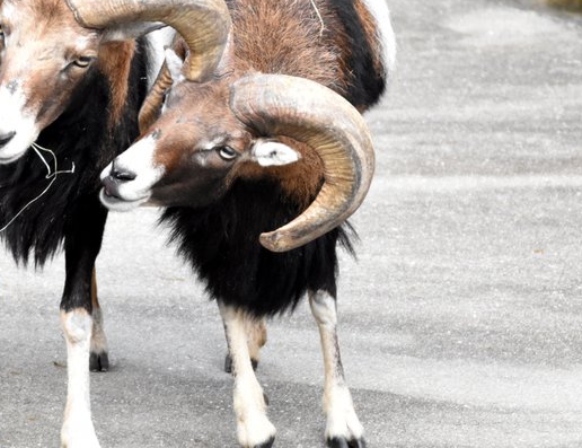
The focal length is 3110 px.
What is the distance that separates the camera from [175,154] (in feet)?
38.8

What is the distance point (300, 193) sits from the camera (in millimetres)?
12593

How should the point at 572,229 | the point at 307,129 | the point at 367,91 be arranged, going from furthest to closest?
1. the point at 572,229
2. the point at 367,91
3. the point at 307,129

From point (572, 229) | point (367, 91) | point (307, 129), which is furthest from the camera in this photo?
point (572, 229)

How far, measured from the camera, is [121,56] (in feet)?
40.8

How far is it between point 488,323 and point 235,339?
8.75ft

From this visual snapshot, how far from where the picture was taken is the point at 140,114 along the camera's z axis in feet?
41.1

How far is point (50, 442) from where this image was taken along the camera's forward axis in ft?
42.4

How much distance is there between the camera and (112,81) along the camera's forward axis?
12386 mm

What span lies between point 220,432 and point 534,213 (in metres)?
5.22

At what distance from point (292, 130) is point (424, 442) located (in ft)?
6.65

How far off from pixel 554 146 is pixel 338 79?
22.7ft

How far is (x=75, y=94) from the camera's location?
11.9 meters

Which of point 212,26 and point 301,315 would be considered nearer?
point 212,26

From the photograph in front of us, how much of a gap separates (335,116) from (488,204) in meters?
6.79

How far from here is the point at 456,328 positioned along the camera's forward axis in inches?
610

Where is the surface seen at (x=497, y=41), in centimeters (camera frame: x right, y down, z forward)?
(156, -138, 2345)

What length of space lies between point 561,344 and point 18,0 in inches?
177

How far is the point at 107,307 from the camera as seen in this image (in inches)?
618

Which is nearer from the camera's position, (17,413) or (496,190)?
(17,413)

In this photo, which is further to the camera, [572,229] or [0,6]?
[572,229]

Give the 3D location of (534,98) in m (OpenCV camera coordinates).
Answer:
(1.68, -0.87, 21.49)

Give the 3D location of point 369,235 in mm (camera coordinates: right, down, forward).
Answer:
(444, 64, 17627)
